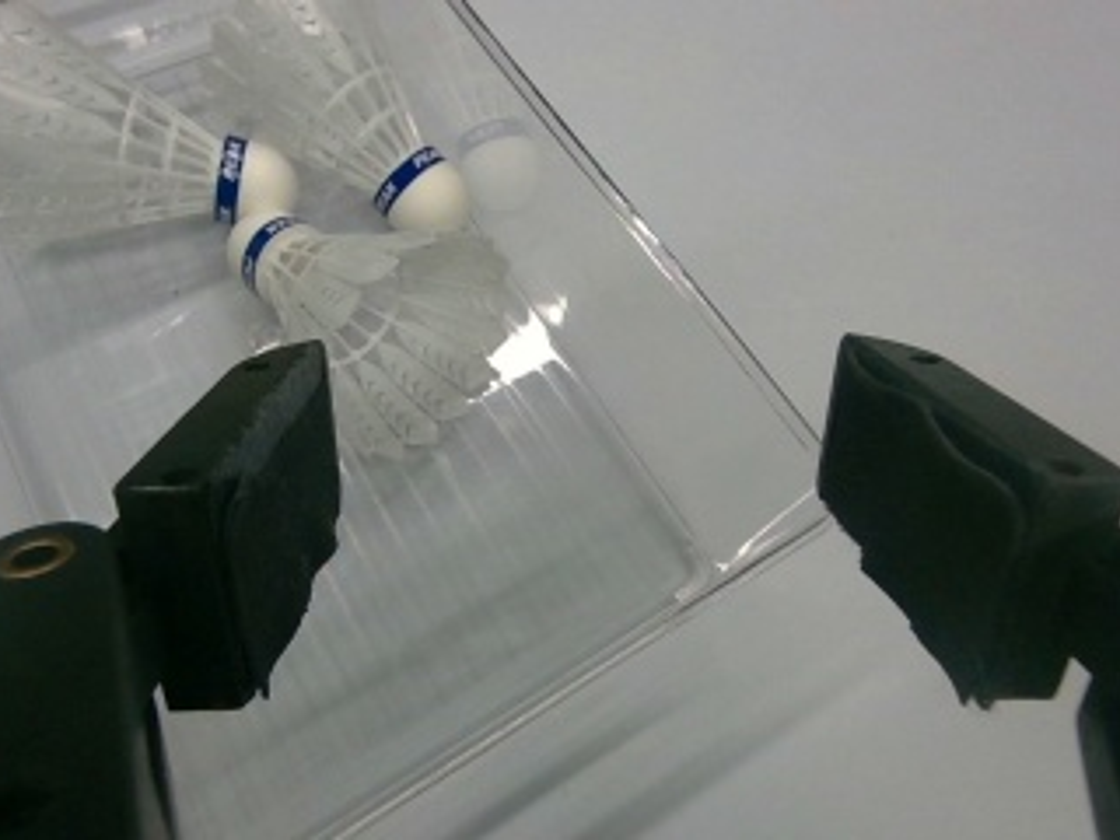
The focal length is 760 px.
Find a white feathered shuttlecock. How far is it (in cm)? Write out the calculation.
Pixel: (299, 78)
Opposite edges: (313, 162), (380, 64)
Apparent size = sqrt((380 - 313)^2 + (162 - 64)^2) = 119 px
Physical size ≈ 3.4 cm
Depth = focal length * physical size / apparent size = 760 * 3.4 / 119 = 21.7 cm
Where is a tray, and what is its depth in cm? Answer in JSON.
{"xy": [12, 365], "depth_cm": 22.0}
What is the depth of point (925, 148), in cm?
28.5
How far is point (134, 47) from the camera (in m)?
0.272
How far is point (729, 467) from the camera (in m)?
0.226
